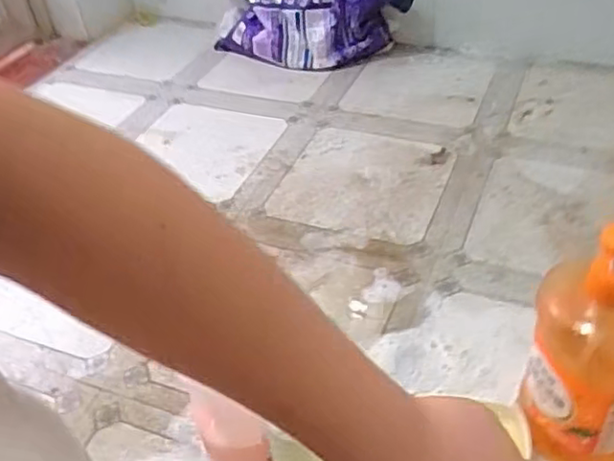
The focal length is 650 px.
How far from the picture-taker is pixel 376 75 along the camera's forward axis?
119.6 cm

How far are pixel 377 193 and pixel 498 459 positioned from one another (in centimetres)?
64.3

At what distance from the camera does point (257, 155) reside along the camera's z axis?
3.395 feet

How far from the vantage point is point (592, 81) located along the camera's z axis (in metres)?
1.066

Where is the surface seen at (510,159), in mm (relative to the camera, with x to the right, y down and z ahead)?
(307, -108, 961)

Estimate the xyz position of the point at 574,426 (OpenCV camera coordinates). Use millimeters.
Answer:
(235, 172, 565)

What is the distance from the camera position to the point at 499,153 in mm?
974

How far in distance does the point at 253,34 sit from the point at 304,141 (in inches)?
13.78

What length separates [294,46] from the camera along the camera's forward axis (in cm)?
124.0

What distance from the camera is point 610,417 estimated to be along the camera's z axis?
537 mm

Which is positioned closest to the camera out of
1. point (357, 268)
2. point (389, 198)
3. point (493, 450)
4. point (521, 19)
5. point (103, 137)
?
point (103, 137)

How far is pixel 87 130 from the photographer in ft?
0.839

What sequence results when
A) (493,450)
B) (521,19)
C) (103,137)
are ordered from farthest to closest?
(521,19) → (493,450) → (103,137)

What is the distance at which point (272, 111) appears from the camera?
114.0 centimetres

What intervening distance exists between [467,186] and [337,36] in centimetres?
45.9

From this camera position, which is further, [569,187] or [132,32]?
[132,32]

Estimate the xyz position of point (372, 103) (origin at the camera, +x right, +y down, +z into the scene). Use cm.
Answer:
(12.1, -23.7, 118.7)

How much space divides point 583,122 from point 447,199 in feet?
0.925

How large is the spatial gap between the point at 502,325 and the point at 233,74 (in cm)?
79.6

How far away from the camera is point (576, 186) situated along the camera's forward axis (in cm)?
89.5

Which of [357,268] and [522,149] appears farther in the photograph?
[522,149]

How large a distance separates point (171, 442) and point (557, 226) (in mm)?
541

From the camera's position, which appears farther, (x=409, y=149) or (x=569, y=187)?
(x=409, y=149)
